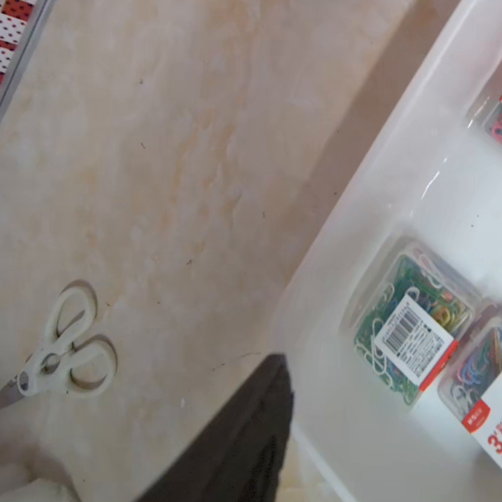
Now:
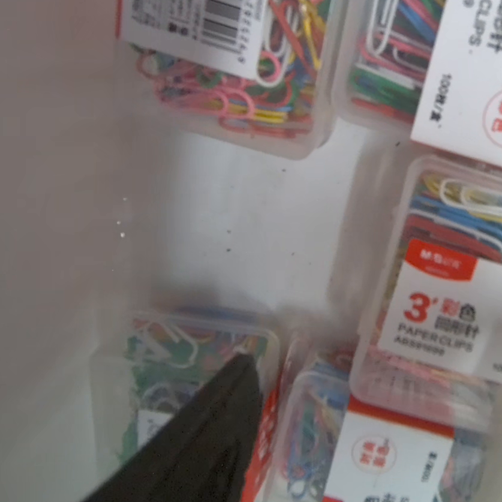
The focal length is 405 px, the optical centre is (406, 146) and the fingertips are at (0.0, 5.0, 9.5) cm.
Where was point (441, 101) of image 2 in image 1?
out of view
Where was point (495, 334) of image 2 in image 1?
out of view
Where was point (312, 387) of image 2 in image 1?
[498, 329]
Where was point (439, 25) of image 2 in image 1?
out of view
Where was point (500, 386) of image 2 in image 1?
out of view
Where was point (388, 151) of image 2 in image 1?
out of view
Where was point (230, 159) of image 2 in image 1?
[500, 177]
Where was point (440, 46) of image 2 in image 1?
out of view
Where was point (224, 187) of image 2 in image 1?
[490, 189]
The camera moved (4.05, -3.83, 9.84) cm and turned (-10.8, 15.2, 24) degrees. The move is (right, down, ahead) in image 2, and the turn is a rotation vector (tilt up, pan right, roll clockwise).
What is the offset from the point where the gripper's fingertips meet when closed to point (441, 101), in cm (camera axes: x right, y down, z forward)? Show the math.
Match in image 1: out of view, so can't triangulate
Estimated depth ≈ 9.0 cm
Right of the camera = (x - centre x) × depth / focal length = (441 - 406) × 9.0 / 405 = 0.8 cm
Down from the camera = (y - centre y) × depth / focal length = (101 - 146) × 9.0 / 405 = -1.0 cm
From the fingertips = (right, down, depth) - fingertips = (0.8, -1.0, 9.0) - (0.0, 5.0, 9.5) = (0.8, -6.0, -0.5) cm
Would closing now pinch that exact spot? no
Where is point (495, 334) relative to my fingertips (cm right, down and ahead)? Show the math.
Match in image 1: out of view, so can't triangulate
Estimated depth ≈ 10.9 cm
Right of the camera ≈ 2.4 cm
Down from the camera ≈ 4.8 cm
From the fingertips = (right, down, depth) - fingertips = (2.4, 4.8, 10.9) - (0.0, 5.0, 9.5) = (2.4, -0.2, 1.4) cm
Would closing now pinch that exact spot? maybe
